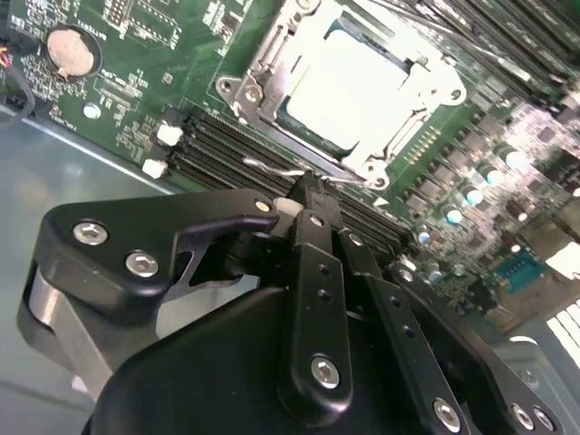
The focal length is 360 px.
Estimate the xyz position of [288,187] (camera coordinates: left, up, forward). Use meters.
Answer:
(0.000, 0.016, 0.195)

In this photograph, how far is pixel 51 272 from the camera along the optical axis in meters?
0.067

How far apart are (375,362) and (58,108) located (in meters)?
0.188

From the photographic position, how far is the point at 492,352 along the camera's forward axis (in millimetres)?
96

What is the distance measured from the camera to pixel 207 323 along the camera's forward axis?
0.230 feet

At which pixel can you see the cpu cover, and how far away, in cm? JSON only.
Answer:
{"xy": [258, 67], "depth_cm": 16.0}

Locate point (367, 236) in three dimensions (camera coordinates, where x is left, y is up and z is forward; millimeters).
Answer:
(-47, -12, 213)

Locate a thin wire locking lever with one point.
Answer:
(267, 167)

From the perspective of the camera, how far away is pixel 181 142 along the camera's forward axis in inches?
6.98

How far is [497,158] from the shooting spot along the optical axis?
186 millimetres

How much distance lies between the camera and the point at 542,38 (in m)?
0.154

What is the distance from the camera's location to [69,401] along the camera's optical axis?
4.01 inches

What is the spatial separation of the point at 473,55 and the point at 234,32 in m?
0.107

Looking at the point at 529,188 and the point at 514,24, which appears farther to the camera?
the point at 529,188

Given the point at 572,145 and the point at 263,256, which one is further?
the point at 572,145

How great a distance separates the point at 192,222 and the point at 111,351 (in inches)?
1.36

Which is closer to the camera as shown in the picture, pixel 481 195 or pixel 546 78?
pixel 546 78

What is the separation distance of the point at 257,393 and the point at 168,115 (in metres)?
0.136

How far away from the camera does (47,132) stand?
0.583 ft
